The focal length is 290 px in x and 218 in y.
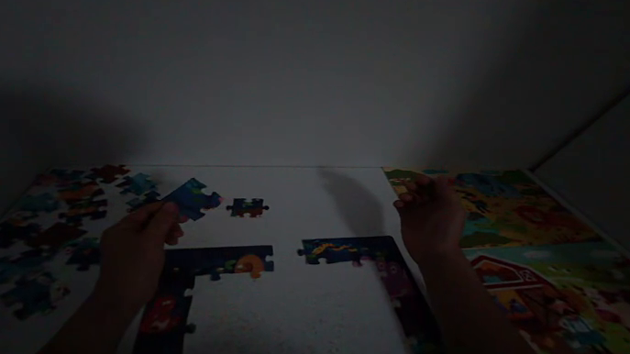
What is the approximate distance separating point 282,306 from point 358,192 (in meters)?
0.262

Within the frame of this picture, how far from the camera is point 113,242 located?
255 millimetres

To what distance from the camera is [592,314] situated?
0.351 meters

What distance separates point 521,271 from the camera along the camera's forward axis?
39.3 centimetres

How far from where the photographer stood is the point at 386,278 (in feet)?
1.170

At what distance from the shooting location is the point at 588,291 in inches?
14.98

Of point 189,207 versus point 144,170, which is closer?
point 189,207

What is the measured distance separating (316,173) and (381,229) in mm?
184

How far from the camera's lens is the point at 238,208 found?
0.425 m

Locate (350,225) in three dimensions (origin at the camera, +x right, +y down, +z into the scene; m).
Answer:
(0.052, 0.097, 0.420)

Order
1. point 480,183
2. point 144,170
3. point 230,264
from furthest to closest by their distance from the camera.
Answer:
point 480,183, point 144,170, point 230,264

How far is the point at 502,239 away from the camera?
0.438m

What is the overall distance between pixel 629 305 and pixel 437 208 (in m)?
0.321

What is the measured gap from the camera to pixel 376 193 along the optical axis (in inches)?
19.47

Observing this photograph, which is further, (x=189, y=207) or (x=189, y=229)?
(x=189, y=229)

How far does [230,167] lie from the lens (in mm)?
514

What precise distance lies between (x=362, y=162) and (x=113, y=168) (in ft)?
1.427

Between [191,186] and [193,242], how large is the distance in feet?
0.381

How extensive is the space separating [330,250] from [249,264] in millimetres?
107

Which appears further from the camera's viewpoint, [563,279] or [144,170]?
[144,170]

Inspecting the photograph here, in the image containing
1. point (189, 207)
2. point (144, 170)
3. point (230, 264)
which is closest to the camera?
point (189, 207)

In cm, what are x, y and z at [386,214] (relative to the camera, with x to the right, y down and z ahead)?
(11.1, 8.0, 44.8)

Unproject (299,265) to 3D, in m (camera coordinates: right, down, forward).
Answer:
(-0.021, 0.150, 0.356)
